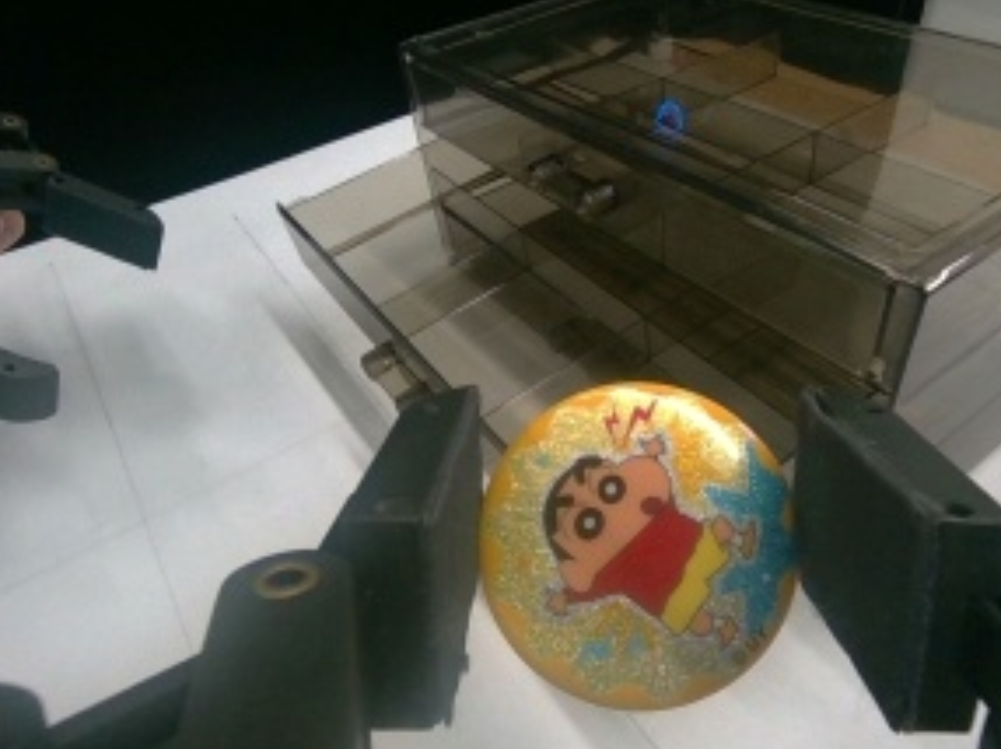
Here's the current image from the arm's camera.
Prompt: I'd like to know the width of the round badge at pixel x=638, y=554. Use m.
Response: 0.036 m

Prompt: I want to know how far the round badge at pixel x=638, y=554 is from the camera. Use m.
Response: 0.084 m

